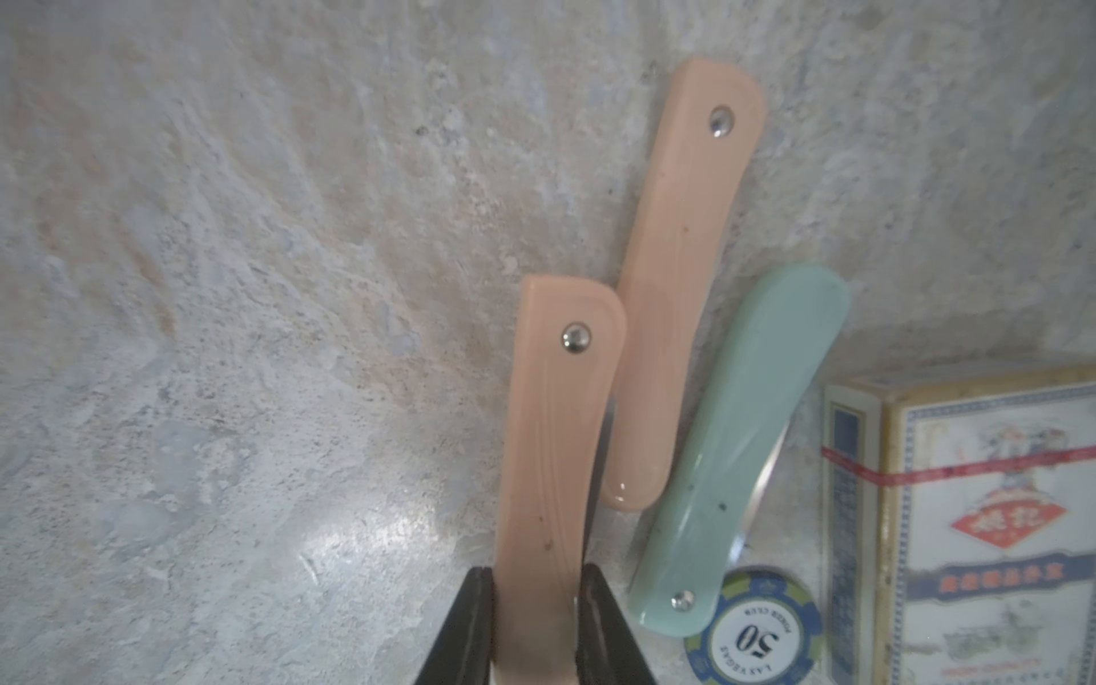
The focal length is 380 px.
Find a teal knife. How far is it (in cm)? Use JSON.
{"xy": [741, 444], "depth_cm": 10.0}
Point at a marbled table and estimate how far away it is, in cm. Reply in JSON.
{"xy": [237, 297], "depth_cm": 10.0}
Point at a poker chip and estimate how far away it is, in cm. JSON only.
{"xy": [754, 631], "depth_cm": 11.3}
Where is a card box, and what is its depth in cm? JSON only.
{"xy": [972, 521], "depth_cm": 9.1}
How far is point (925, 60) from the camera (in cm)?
9.3
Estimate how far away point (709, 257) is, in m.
0.092
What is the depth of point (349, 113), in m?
0.094
